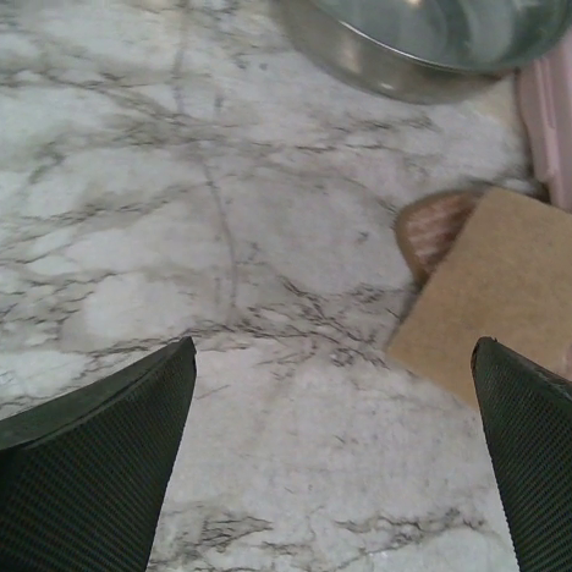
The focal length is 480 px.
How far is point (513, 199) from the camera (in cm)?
34.2
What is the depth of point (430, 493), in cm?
31.4
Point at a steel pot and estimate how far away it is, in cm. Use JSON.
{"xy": [483, 39], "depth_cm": 44.5}
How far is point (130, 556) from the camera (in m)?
0.10
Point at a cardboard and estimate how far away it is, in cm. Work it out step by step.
Location: (522, 278)
Edges: (452, 390), (563, 212)
Size in the image = √((563 − 452)² + (390 − 212)²) = 210 px
Real size ≈ 14.5 cm
Depth = focal length × real size ÷ size in the image = 480 × 14.5 ÷ 210 = 33.1 cm
